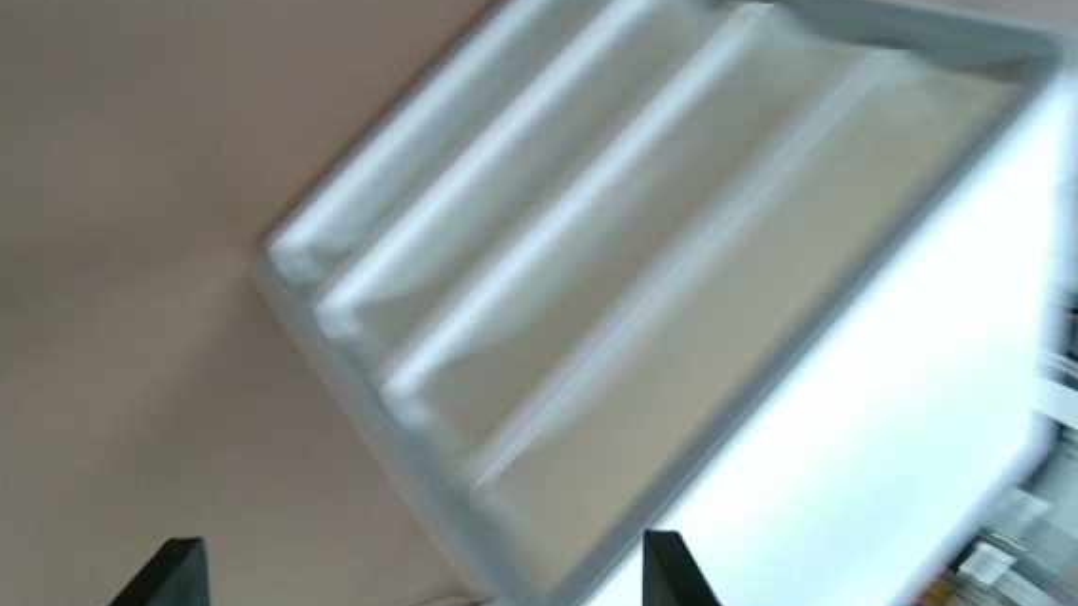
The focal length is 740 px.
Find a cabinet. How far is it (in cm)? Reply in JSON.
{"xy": [888, 375], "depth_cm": 29.9}
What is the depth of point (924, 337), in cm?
30.0
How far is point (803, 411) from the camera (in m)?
0.271
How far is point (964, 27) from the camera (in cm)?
28.1
